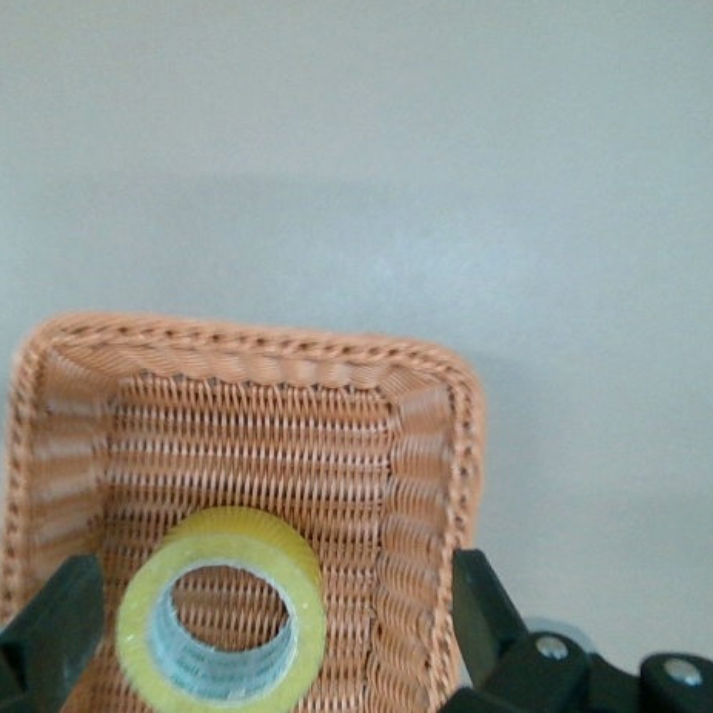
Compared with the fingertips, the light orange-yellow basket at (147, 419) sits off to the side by 8.8 cm left.
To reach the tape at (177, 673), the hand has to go left.
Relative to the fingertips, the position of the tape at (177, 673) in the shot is lower.
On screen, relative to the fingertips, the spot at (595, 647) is lower.
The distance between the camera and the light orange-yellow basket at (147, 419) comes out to 35.5 cm.
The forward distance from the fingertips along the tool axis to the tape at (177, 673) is 14.9 cm.
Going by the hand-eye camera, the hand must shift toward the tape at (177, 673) down.
